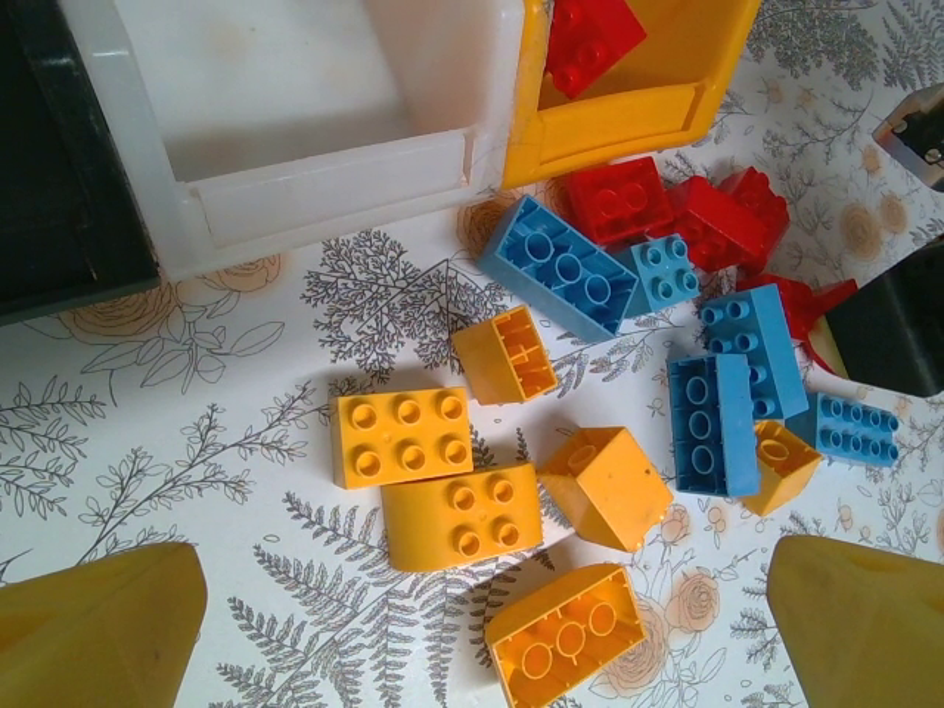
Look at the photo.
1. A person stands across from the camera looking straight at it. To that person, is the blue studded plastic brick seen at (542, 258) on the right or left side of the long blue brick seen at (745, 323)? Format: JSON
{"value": "right"}
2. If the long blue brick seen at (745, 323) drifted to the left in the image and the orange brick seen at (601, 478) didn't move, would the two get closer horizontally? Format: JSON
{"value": "yes"}
